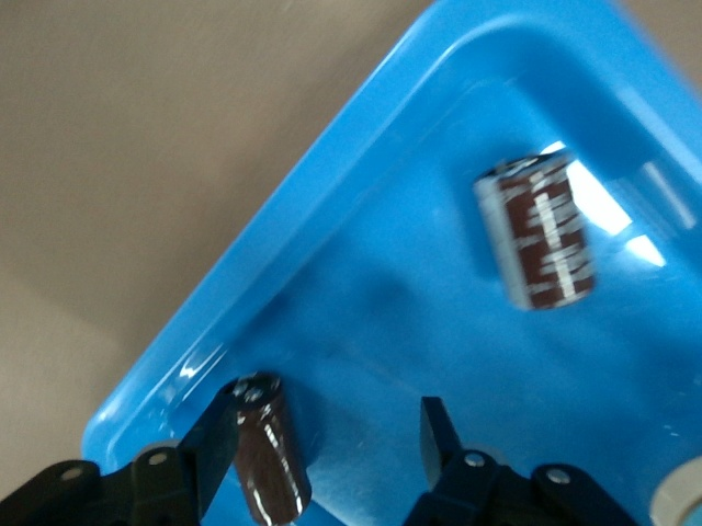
closer one (the dark brown capacitor at pixel 270,453, the tray at pixel 329,186): tray
less depth (pixel 579,357 vs pixel 675,173): pixel 675,173
further back: pixel 554,410 or pixel 405,179: pixel 554,410
pixel 284,278 range from camera (millimetres): 169
pixel 182,186 camera depth (millimetres): 170
viewer distance to pixel 609,242 (millimetres): 156
